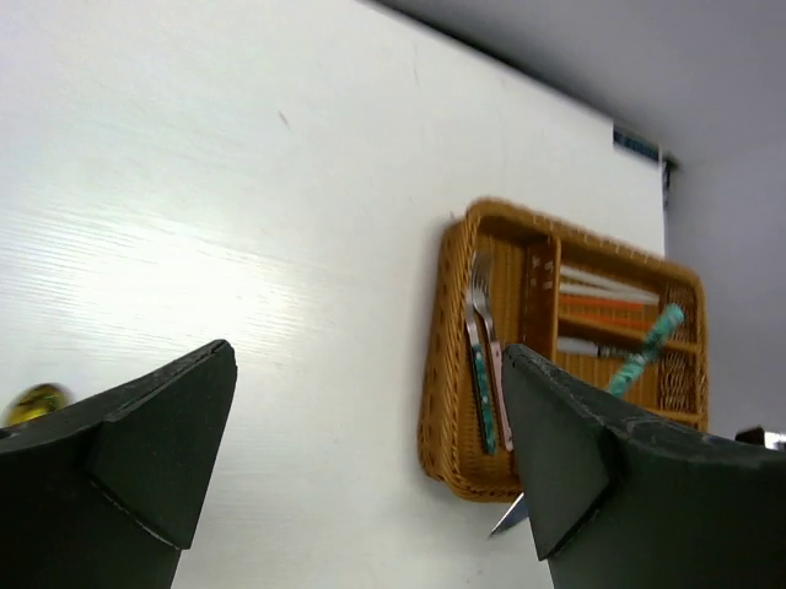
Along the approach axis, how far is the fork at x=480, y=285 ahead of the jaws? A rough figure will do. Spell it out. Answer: Twenty-six centimetres
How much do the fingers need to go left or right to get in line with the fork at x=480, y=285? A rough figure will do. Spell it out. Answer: Eleven centimetres to the right
